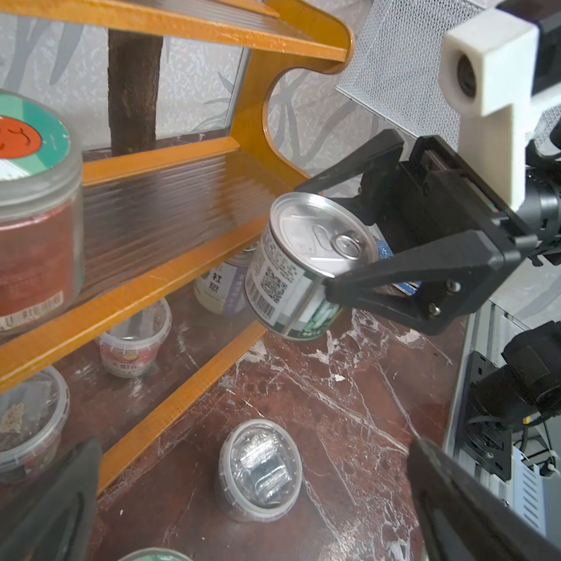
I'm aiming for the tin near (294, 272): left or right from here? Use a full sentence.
The side of the gripper that the tin near (294, 272) is on is the right.
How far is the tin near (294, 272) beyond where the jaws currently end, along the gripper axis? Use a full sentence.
The tin near (294, 272) lies ahead of the gripper tips, along the gripper axis, by 10.0 cm.
